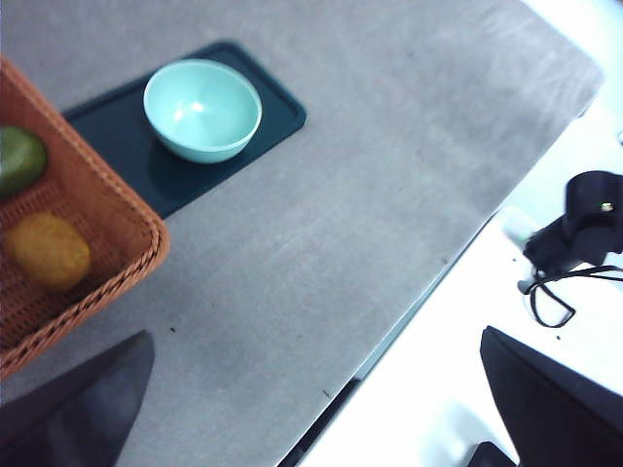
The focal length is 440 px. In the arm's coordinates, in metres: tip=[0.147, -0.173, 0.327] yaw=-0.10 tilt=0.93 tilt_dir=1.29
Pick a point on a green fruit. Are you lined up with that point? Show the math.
Green fruit: pixel (22, 150)
Going straight down, the gripper lands at: (237, 452)
Gap right in the picture ≈ -0.216 m
Gap up in the picture ≈ 0.232 m
Picture right, in the arm's axes = (cos(yaw), sin(yaw)) = (cos(-0.10), sin(-0.10)) = (0.995, -0.100)
Picture up, in the arm's axes = (-sin(yaw), cos(yaw)) = (0.100, 0.995)
Move = gap right × picture right + gap up × picture up = -0.216 × (0.995, -0.100) + 0.232 × (0.100, 0.995) = (-0.192, 0.252) m
Goal = tip + move = (0.147, -0.173) + (-0.192, 0.252) = (-0.045, 0.079) m
Length of the move = √((-0.192)² + 0.252²) = 0.317 m
Lined up (within 0.02 m)? 0.317 ≥ 0.02, so no
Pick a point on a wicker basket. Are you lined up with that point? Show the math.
Wicker basket: pixel (79, 189)
Going straight down, the gripper lands at: (237, 452)
Gap right in the picture ≈ -0.172 m
Gap up in the picture ≈ 0.217 m
Picture right, in the arm's axes = (cos(yaw), sin(yaw)) = (cos(-0.10), sin(-0.10)) = (0.995, -0.100)
Picture up, in the arm's axes = (-sin(yaw), cos(yaw)) = (0.100, 0.995)
Move = gap right × picture right + gap up × picture up = -0.172 × (0.995, -0.100) + 0.217 × (0.100, 0.995) = (-0.149, 0.233) m
Goal = tip + move = (0.147, -0.173) + (-0.149, 0.233) = (-0.002, 0.060) m
Length of the move = √((-0.149)² + 0.233²) = 0.277 m
Lined up (within 0.02 m)? 0.277 ≥ 0.02, so no
